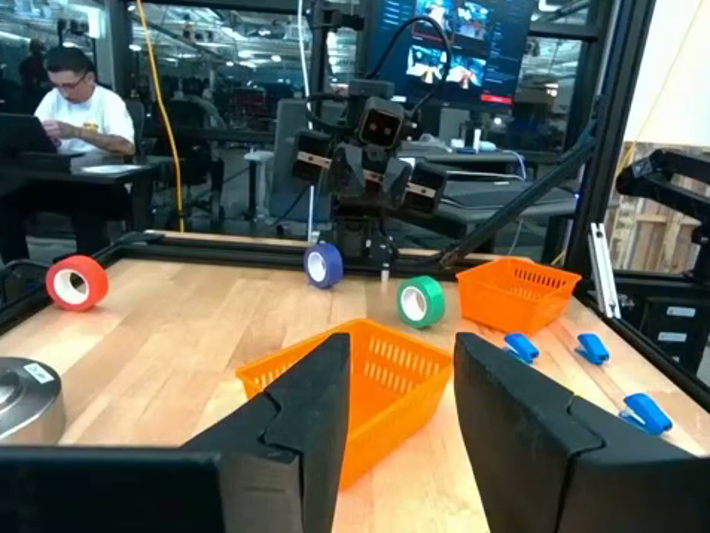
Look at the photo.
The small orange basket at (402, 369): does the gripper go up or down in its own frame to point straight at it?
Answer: down
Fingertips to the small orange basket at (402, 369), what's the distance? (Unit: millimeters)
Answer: 334
